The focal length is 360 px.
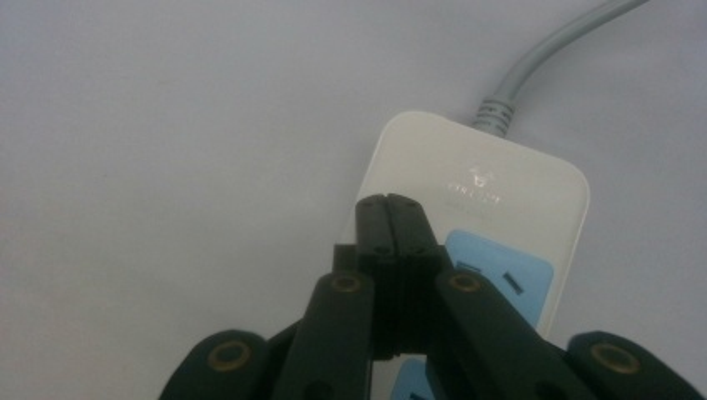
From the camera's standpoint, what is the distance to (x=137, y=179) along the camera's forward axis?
152mm

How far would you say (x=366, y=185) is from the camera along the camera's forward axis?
0.393 feet

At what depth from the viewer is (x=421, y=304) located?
7.9cm

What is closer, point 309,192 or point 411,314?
point 411,314

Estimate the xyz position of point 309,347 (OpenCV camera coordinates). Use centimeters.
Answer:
(-0.7, 2.3, 5.6)

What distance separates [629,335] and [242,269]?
0.153 meters

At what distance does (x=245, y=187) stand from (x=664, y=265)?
0.170 metres

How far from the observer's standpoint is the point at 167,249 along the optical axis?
14.8 cm

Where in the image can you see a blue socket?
[499, 275]

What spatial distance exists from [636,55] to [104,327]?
9.72 inches

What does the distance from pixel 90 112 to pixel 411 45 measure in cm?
14.2

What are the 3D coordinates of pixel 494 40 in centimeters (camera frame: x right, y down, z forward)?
(6.1, -6.8, 15.3)

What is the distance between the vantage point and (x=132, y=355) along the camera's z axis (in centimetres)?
14.4

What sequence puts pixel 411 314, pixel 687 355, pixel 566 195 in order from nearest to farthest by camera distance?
pixel 411 314, pixel 566 195, pixel 687 355

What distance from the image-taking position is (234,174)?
0.495ft

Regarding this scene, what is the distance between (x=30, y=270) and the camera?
150 millimetres

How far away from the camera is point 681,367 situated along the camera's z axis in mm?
137

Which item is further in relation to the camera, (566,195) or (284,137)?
(284,137)
